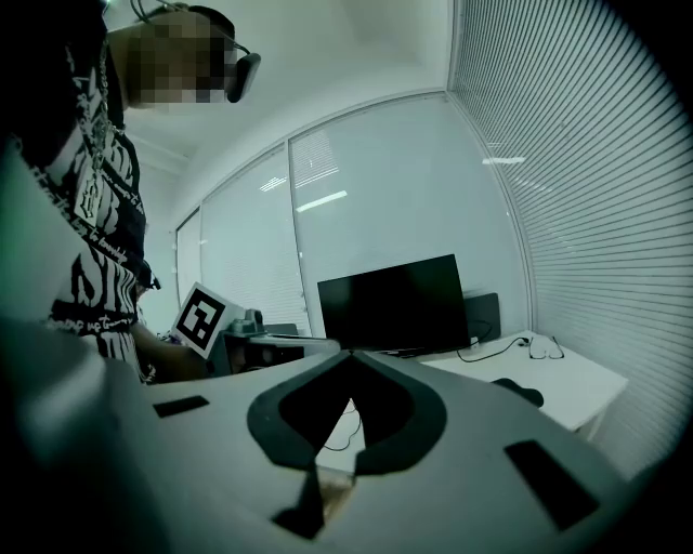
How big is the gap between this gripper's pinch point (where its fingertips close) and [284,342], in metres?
0.079

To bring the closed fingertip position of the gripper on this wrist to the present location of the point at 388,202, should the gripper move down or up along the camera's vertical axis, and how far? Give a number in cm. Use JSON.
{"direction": "up", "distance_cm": 43.8}

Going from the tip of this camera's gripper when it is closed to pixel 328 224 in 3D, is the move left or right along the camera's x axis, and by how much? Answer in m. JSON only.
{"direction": "left", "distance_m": 0.119}

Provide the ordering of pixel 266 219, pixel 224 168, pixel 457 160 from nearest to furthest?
pixel 457 160 → pixel 266 219 → pixel 224 168

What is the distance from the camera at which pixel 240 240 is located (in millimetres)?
1151

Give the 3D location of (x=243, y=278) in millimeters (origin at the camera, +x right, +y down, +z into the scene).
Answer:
(-830, 38, 1137)

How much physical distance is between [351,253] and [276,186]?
776mm

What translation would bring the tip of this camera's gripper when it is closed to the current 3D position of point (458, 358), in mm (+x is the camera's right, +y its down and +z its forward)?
(506, 339, 515)

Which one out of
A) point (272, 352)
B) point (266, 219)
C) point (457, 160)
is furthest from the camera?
point (266, 219)

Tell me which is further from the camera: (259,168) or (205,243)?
(205,243)

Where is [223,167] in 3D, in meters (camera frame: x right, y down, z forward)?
(-1.329, -1.122, 1.279)

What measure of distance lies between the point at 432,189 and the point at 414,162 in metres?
0.198

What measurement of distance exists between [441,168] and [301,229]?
90.0 cm

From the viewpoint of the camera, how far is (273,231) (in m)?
1.050

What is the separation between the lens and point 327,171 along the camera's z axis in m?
0.939

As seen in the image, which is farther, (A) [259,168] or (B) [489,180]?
(A) [259,168]

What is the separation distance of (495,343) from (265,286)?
141.0 cm

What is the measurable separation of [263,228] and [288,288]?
48.3 cm

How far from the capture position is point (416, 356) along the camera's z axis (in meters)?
0.742

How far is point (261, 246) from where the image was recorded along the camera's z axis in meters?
1.081

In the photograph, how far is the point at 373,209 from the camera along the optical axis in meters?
0.857

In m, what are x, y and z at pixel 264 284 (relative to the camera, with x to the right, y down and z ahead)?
(-0.597, 0.072, 1.067)

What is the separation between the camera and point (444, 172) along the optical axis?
74.2 centimetres

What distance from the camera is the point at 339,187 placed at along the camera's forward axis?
3.002ft

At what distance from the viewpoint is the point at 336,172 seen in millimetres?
923

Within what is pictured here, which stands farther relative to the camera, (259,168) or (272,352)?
(259,168)

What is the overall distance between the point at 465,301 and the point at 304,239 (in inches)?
37.30
